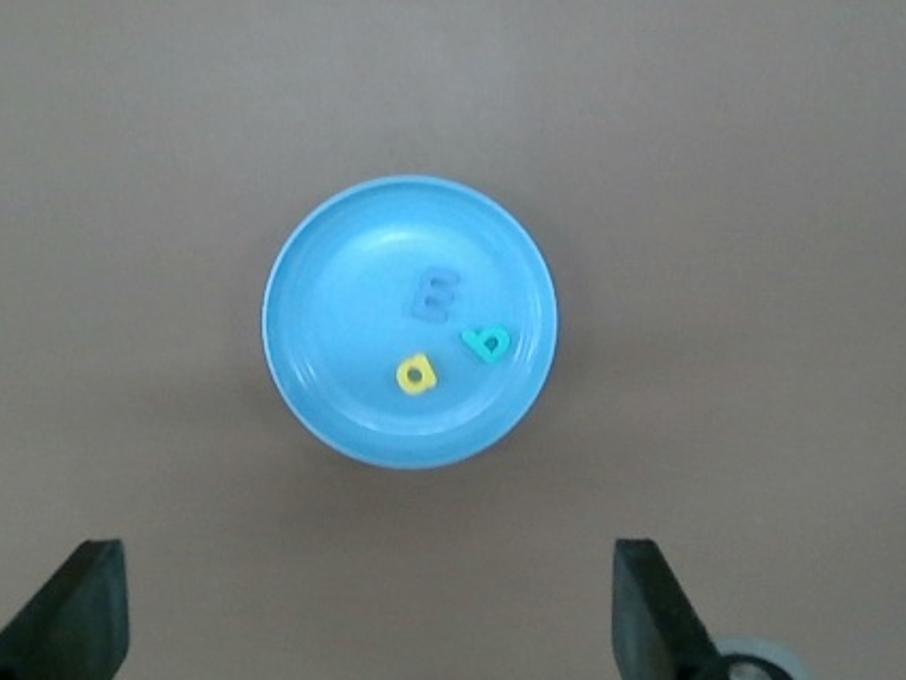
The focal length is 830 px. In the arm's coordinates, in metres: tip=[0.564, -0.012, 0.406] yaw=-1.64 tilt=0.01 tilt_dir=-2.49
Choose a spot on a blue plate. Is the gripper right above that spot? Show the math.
Blue plate: at (410, 295)
Where the gripper would land: (405, 278)
Offset right in the image ≈ 0.004 m
Offset up in the image ≈ -0.012 m
Image right, in the arm's axes = (cos(yaw), sin(yaw)) = (cos(-1.64), sin(-1.64)) = (-0.069, -0.998)
Image up, in the arm's axes = (-sin(yaw), cos(yaw)) = (0.998, -0.069)
Move = offset right · image right + offset up · image up = 0.004 · (-0.069, -0.998) + (-0.012) · (0.998, -0.069) = (-0.012, -0.003) m
New position = tip + move = (0.564, -0.012) + (-0.012, -0.003) = (0.552, -0.015) m
Length of the move = √((-0.012)² + (-0.003)²) = 0.012 m
Lined up (within 0.02 m)? 0.012 < 0.02, so yes
